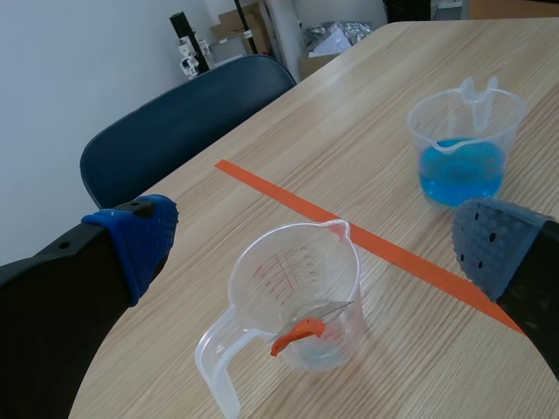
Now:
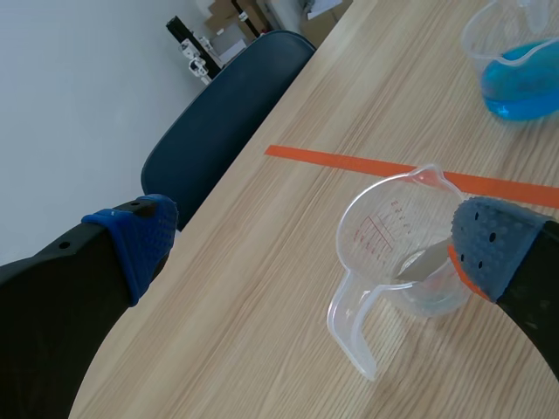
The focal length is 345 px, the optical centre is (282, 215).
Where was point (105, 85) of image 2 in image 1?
[86, 52]
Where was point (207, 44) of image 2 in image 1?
[205, 48]
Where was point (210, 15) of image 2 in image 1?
[218, 22]
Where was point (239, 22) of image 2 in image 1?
[243, 38]
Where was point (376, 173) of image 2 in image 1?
[307, 215]
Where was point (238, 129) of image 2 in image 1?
[198, 135]
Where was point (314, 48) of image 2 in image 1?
[294, 82]
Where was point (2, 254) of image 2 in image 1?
out of view
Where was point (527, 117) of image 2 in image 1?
[450, 203]
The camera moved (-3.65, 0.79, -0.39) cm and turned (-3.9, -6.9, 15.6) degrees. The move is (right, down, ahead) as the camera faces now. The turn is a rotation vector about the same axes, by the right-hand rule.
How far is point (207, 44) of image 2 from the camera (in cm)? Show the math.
Same point in image 1: (205, 48)
Lens distortion: small
Corrected for the turn = (205, 48) rotated by (3.9, 6.9, -15.6) degrees = (200, 45)
Disparity in x = 200 - 207 = -7 px, too small to triangulate
Depth by eye ≈ 180.0 cm
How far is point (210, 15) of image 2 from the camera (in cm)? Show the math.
Same point in image 1: (218, 22)
Lens distortion: small
Corrected for the turn = (218, 22) rotated by (3.9, 6.9, -15.6) degrees = (205, 15)
Disparity in x = 205 - 210 = -5 px, too small to triangulate
Depth by eye ≈ 227.6 cm
